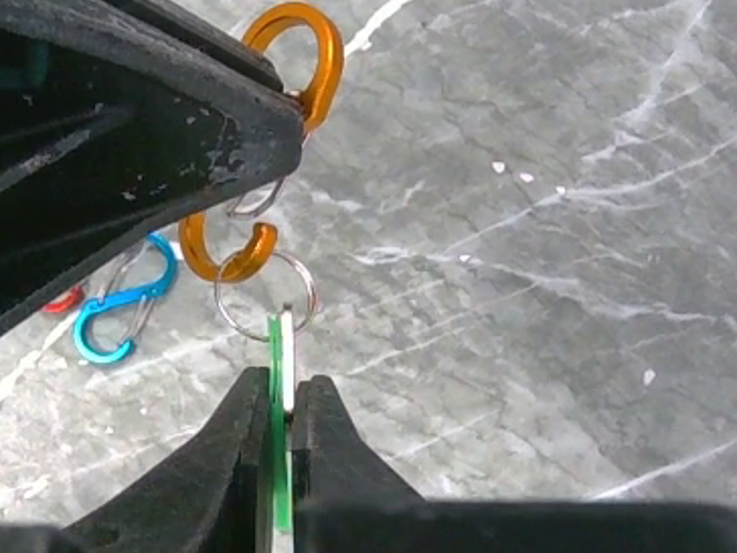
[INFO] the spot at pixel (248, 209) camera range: 0.291 m
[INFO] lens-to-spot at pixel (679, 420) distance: 0.293 m
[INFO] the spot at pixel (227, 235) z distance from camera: 0.290 m
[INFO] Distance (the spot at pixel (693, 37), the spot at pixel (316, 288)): 0.166 m
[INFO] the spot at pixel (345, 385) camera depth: 0.291 m
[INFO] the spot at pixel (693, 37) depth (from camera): 0.298 m
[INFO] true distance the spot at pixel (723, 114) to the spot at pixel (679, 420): 0.112 m
